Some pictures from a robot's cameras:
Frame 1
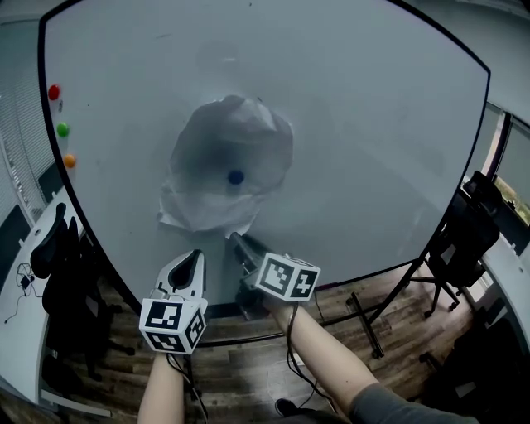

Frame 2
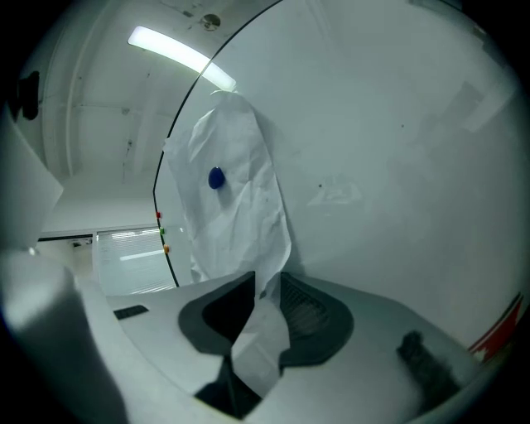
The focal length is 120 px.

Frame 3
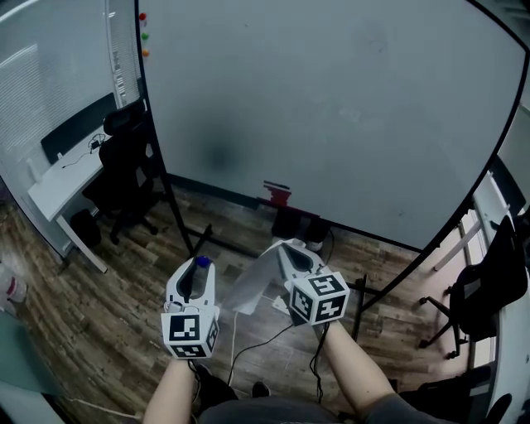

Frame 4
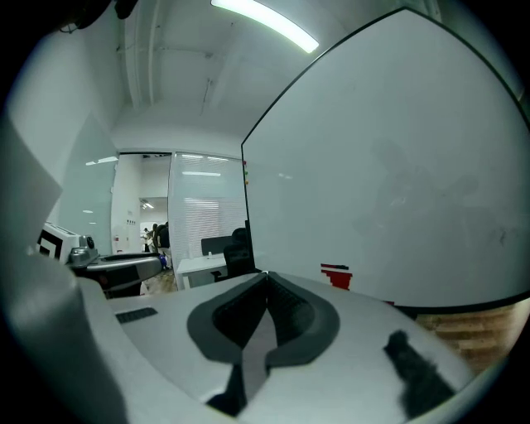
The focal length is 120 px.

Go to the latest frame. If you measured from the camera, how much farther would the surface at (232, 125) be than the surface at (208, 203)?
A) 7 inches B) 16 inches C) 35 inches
B)
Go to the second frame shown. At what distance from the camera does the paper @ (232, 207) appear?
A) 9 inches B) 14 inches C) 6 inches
C)
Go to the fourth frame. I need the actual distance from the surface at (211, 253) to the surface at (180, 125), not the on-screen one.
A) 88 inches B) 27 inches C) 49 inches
A)
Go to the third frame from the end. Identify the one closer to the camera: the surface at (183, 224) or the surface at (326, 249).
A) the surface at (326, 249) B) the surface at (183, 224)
A)
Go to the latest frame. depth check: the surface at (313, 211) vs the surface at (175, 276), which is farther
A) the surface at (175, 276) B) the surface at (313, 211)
A)
